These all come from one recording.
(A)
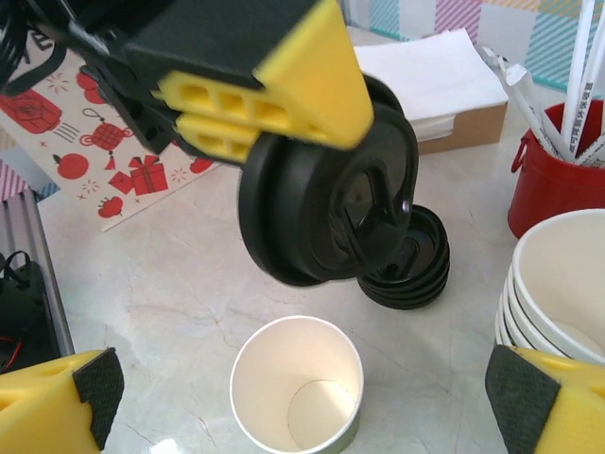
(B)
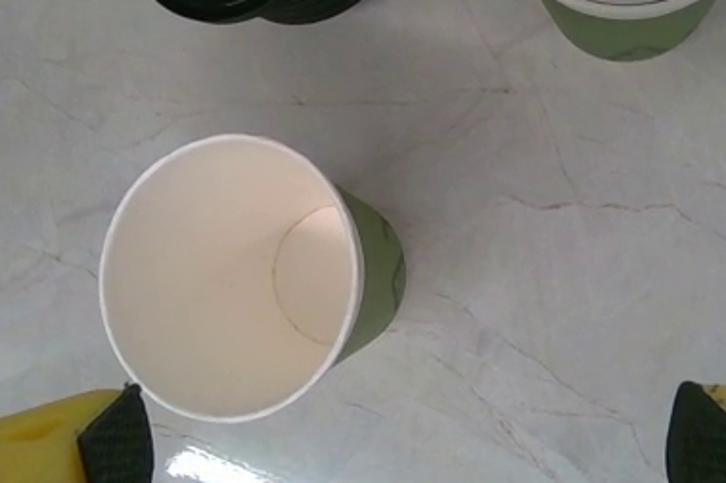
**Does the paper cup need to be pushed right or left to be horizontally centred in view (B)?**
right

